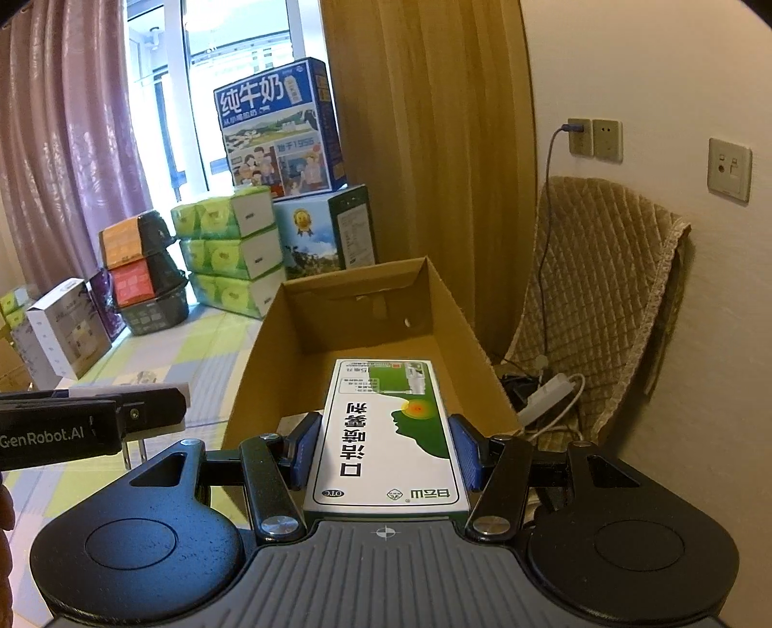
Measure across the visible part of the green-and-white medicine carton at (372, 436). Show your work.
Real size ≈ 4.5 cm
Edges: (320, 436), (452, 438)
Size in the image = √((452 - 320)² + (438 - 436)²) = 132 px
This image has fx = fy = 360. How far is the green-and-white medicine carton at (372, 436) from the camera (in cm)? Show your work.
Depth = focal length · real size / size in the image = 360 · 4.5 / 132 = 12.3 cm
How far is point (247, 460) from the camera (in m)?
0.08
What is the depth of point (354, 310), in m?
0.53
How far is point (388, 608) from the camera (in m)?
0.04
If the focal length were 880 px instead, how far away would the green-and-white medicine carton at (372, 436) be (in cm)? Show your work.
Depth = focal length · real size / size in the image = 880 · 4.5 / 132 = 30.0 cm
